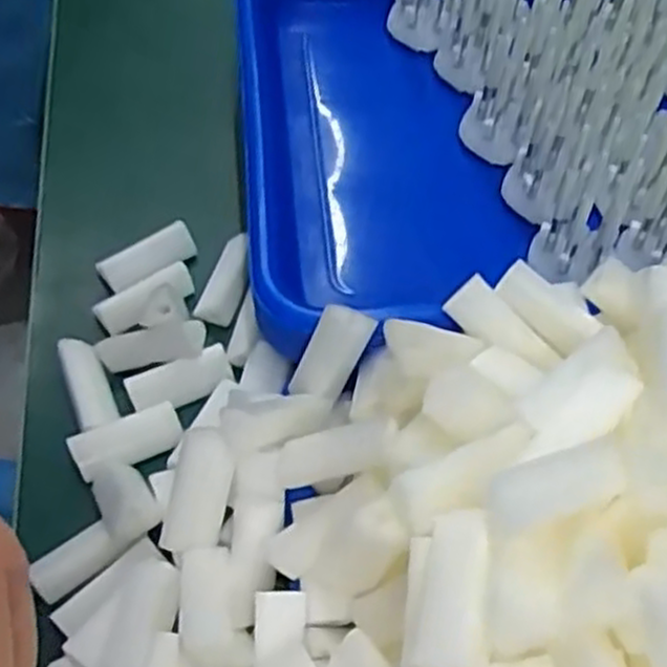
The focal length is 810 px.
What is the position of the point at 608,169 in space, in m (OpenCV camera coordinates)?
(0.127, -0.074, 0.377)

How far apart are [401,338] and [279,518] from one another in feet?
0.27

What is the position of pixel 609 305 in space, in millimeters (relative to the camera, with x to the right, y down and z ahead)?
(101, -9, 294)

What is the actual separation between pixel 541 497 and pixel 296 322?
137mm

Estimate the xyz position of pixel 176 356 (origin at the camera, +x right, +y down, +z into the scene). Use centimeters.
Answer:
(-6.8, 1.1, 35.4)

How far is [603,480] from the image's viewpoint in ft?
0.74

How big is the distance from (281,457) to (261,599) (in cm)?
5.1

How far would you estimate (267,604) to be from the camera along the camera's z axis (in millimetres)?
271

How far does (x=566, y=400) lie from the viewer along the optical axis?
0.25 meters

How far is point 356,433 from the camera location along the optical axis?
28.2cm

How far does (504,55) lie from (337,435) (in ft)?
0.78

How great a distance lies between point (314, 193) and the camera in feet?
1.33

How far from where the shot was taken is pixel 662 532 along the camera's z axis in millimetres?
217

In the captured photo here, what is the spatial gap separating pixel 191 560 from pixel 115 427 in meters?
0.08

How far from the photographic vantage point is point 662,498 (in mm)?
216

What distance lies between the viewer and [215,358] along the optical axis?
0.36 m

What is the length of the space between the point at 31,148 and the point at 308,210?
2.429 ft

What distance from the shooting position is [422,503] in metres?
0.24
